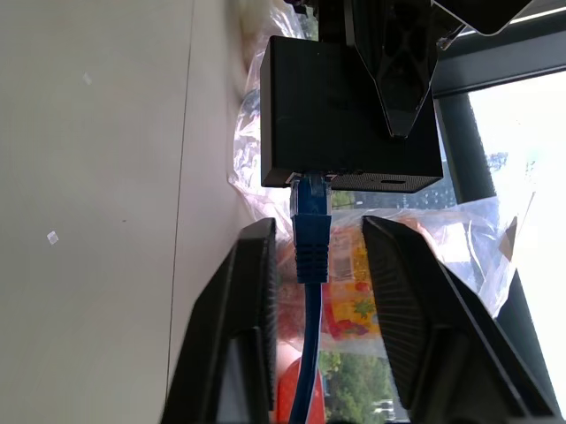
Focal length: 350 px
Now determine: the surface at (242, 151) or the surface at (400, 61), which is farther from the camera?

surface at (242, 151)

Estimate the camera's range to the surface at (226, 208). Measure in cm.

38

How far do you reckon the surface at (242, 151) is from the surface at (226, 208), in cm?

9

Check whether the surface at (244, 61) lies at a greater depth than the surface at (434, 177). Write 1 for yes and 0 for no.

1

